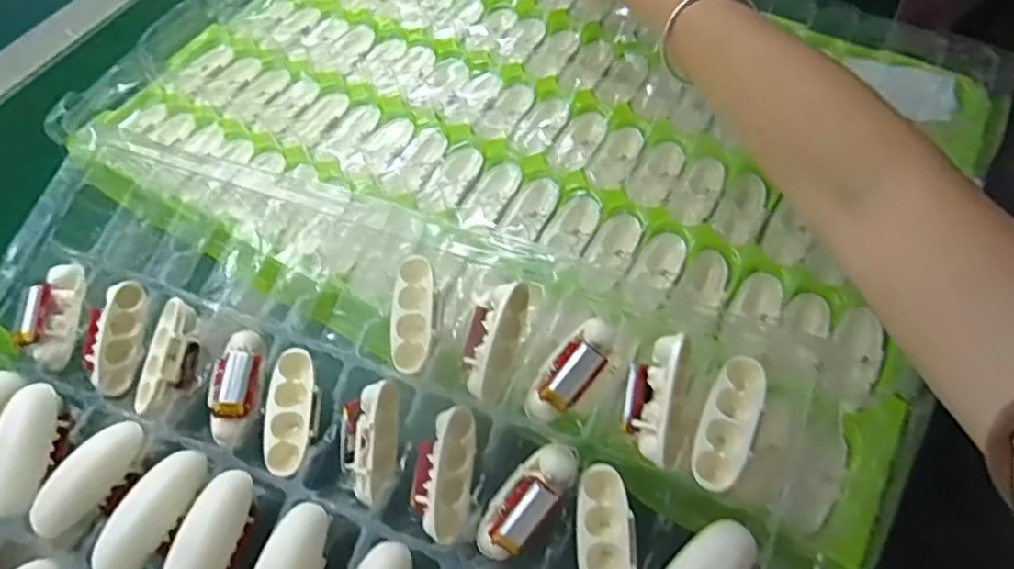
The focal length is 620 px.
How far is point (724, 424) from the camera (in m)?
0.283
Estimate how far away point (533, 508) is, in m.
0.292
